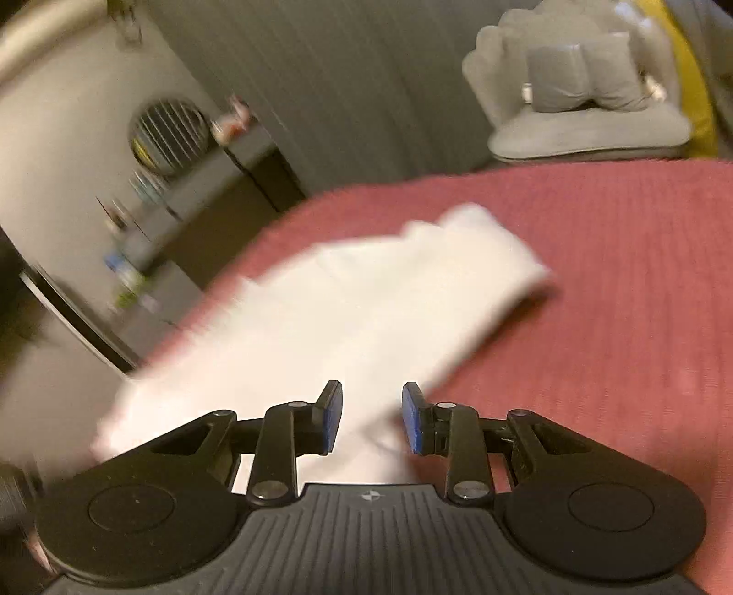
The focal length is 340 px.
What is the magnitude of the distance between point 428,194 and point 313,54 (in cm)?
94.2

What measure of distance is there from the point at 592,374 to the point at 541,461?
0.12 meters

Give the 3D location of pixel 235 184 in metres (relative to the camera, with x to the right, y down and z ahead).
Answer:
(-0.705, -0.663, 1.597)

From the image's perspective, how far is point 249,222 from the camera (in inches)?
66.70

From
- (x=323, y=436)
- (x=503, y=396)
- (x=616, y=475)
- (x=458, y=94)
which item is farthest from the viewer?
(x=458, y=94)

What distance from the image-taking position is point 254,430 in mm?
85

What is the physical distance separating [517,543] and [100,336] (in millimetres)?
1582

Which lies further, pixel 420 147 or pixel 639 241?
pixel 420 147

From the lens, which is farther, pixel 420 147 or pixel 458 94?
pixel 420 147

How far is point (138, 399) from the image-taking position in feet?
1.22

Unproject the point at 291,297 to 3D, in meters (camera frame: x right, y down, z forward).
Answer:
(-0.084, -0.015, 0.356)

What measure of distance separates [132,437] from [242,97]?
1.49 metres

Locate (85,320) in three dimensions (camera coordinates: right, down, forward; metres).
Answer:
(-1.190, 0.037, 1.059)

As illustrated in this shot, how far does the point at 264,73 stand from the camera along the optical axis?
1075mm

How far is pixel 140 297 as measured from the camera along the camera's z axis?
3.588ft

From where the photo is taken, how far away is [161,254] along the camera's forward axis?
1.26m

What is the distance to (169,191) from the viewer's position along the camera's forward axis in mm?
1113

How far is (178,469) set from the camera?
57mm

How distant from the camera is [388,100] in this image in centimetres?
95.7

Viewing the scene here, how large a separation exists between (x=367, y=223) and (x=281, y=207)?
5.040 feet

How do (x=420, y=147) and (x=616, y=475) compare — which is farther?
(x=420, y=147)

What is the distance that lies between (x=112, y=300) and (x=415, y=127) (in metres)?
1.43

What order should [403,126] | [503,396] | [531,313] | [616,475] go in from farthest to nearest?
[403,126], [531,313], [503,396], [616,475]
